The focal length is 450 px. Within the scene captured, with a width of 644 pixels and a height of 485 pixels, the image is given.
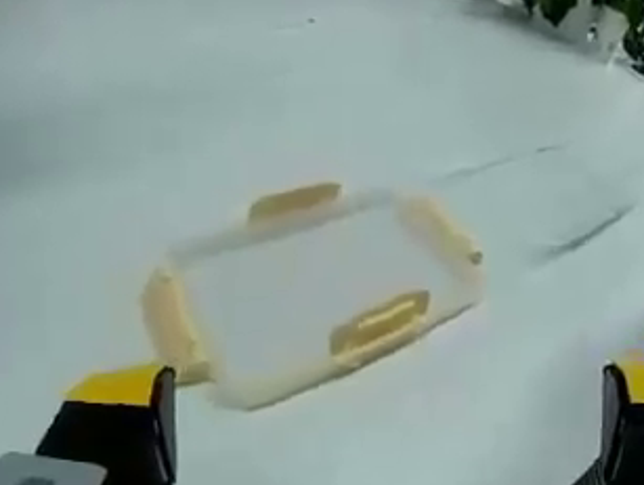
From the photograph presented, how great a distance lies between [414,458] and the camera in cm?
19.5

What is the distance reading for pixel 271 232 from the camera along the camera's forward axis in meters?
0.289

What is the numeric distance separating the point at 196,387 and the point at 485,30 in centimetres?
75.9

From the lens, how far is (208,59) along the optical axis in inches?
17.72

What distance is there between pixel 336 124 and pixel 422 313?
8.53 inches

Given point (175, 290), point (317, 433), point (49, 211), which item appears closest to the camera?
point (317, 433)

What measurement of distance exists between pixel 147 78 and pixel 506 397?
0.414 metres

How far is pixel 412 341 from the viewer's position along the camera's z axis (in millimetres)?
243

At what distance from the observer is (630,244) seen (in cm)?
32.3

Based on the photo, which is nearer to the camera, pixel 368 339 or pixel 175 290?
pixel 368 339

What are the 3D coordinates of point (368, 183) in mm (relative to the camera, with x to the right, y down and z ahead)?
(35, -45, 338)

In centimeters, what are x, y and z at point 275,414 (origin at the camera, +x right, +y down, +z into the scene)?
(-2.5, 8.4, 20.5)

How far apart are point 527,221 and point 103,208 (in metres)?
0.318

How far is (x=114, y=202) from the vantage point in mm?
285

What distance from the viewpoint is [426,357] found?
236 millimetres

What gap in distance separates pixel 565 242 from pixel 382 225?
0.492ft

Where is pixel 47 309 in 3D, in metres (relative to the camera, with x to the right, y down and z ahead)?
(-0.159, 0.045, 0.219)

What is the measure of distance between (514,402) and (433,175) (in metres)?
0.201

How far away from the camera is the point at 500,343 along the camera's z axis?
0.808 feet

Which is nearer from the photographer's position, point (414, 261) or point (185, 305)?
point (185, 305)

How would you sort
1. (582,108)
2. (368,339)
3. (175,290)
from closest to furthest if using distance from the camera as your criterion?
(368,339) → (175,290) → (582,108)

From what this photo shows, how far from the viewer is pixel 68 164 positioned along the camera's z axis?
302 millimetres

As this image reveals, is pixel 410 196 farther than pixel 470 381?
Yes
